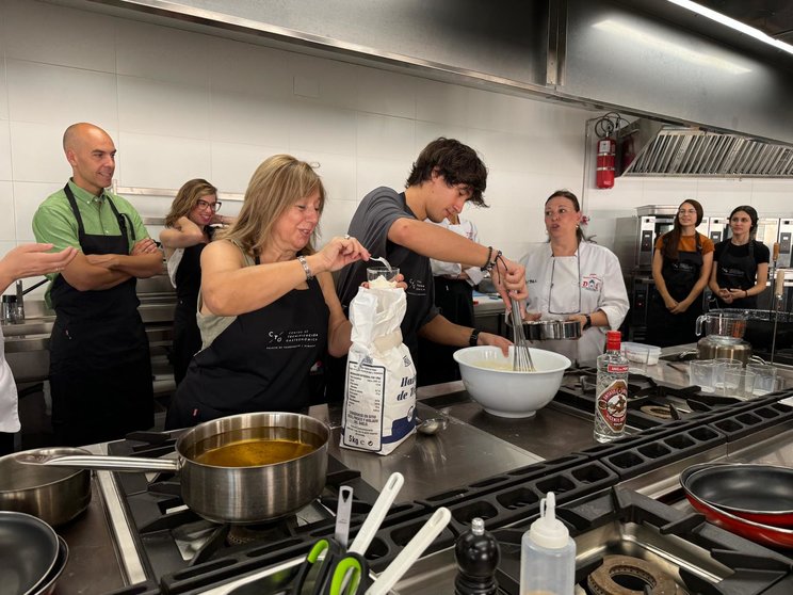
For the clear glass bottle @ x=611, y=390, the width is 0.07 m.
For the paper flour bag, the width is 0.14 m.
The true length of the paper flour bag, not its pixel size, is 0.35 m.
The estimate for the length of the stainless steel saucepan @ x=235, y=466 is 0.52 m.
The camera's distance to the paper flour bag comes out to 1.50 m.
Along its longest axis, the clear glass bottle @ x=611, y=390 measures 0.26 m.
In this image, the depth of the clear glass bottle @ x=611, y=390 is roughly 1.63 m.
